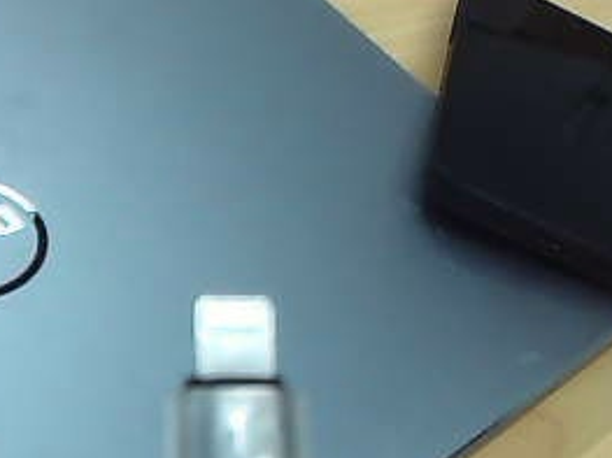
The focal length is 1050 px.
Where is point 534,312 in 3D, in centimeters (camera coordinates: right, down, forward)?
(6.3, 2.3, 29.0)

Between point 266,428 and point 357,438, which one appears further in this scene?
point 357,438

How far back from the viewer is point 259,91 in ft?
1.07

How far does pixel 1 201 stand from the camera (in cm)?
26.8

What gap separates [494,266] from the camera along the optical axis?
298mm

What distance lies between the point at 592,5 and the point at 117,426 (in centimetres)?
32.0

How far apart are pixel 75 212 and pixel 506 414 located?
121mm

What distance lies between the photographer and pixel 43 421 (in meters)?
0.23

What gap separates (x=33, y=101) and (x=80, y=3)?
50 mm

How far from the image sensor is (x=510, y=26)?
39.6cm

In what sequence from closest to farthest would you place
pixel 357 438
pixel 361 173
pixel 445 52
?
pixel 357 438
pixel 361 173
pixel 445 52

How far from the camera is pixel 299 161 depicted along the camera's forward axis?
308 mm

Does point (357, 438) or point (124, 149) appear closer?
point (357, 438)

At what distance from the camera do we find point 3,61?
0.999 feet

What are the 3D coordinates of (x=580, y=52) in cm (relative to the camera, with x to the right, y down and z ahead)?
(10.4, -6.7, 39.9)

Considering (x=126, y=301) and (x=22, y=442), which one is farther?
(x=126, y=301)

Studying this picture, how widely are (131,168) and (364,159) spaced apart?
7.0cm

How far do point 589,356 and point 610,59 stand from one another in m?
0.16

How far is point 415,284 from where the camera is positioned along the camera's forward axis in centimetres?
28.5

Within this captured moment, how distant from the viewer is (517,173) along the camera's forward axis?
0.31 meters

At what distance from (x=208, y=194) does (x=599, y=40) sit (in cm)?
19.8

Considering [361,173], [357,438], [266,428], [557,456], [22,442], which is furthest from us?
[361,173]

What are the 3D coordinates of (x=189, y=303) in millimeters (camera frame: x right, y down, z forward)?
(-29, 18, 261)
